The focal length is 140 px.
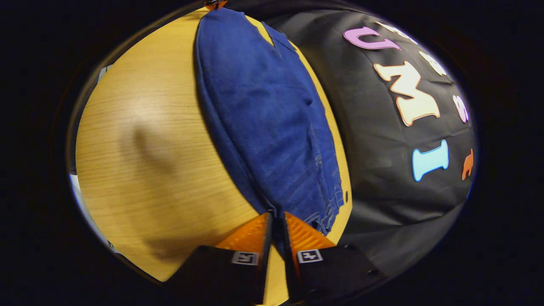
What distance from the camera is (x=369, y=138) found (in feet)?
1.627

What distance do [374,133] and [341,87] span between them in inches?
12.00

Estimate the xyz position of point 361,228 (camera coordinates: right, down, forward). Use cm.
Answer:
(56.0, 51.9, 60.5)

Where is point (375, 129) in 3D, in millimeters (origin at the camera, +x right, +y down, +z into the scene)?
(460, -137, 468)

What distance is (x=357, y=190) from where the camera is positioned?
0.594m

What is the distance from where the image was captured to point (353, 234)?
610 millimetres

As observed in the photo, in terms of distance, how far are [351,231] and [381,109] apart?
838mm

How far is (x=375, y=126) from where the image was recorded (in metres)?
0.466

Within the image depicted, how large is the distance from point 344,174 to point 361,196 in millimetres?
249

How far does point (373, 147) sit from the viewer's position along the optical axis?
49.3 centimetres

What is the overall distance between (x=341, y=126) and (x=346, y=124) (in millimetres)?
26

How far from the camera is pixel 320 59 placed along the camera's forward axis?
0.551 m

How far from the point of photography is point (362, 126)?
507 millimetres

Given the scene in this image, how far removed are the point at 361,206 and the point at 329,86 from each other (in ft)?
2.478

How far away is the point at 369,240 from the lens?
500 mm

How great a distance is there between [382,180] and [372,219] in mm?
299

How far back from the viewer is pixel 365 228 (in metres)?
0.584

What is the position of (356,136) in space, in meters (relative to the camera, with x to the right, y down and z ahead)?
(0.391, -0.106, 0.538)
